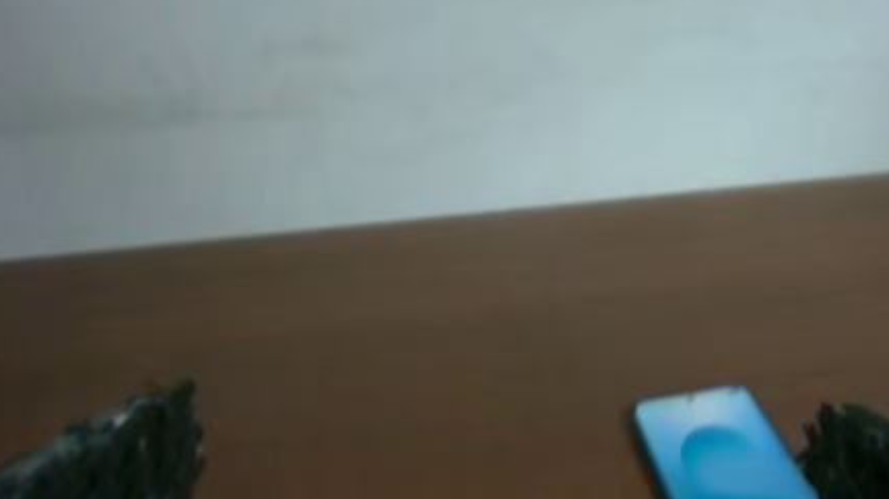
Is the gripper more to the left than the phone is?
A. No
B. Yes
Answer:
B
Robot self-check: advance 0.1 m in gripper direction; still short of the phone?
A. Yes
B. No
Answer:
A
